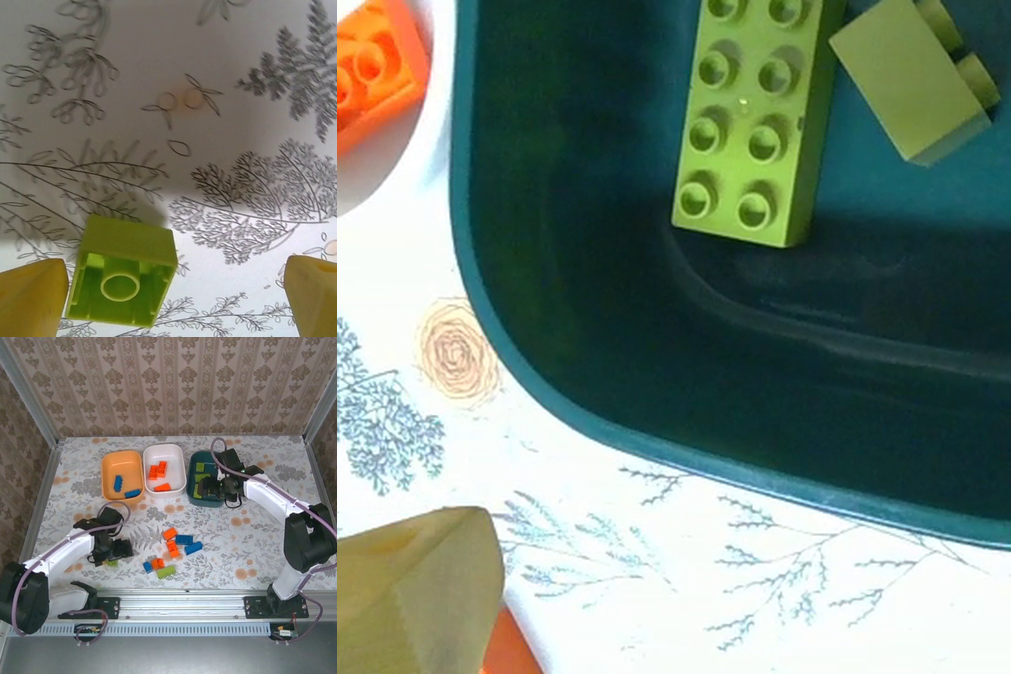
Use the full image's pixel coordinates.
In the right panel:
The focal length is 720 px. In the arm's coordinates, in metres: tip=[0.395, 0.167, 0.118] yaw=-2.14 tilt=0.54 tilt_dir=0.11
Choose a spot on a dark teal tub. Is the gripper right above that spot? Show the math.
Dark teal tub: at (555, 355)
Where the gripper would land: (892, 423)
Error right in the image ≈ -0.069 m
Error up in the image ≈ 0.014 m
Image right, in the arm's axes = (cos(yaw), sin(yaw)) = (cos(-2.14), sin(-2.14)) = (-0.539, -0.842)
Image up, in the arm's axes = (-sin(yaw), cos(yaw)) = (0.842, -0.539)
Move = error right × image right + error up × image up = -0.069 × (-0.539, -0.842) + 0.014 × (0.842, -0.539) = (0.049, 0.051) m
Goal = tip + move = (0.395, 0.167) + (0.049, 0.051) = (0.444, 0.218) m
Distance to move = √(0.049² + 0.051²) = 0.071 m
Lined up (within 0.02 m)? 0.071 ≥ 0.02, so no
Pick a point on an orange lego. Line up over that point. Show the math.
Orange lego: at (511, 669)
Where the gripper would land: (892, 423)
Error right in the image ≈ -0.132 m
Error up in the image ≈ -0.098 m
Image right, in the arm's axes = (cos(yaw), sin(yaw)) = (cos(-2.14), sin(-2.14)) = (-0.539, -0.842)
Image up, in the arm's axes = (-sin(yaw), cos(yaw)) = (0.842, -0.539)
Move = error right × image right + error up × image up = -0.132 × (-0.539, -0.842) + (-0.098) × (0.842, -0.539) = (-0.011, 0.164) m
Goal = tip + move = (0.395, 0.167) + (-0.011, 0.164) = (0.384, 0.331) m
Distance to move = √((-0.011)² + 0.164²) = 0.164 m
Lined up before the move (within 0.02 m)? 0.164 ≥ 0.02, so no
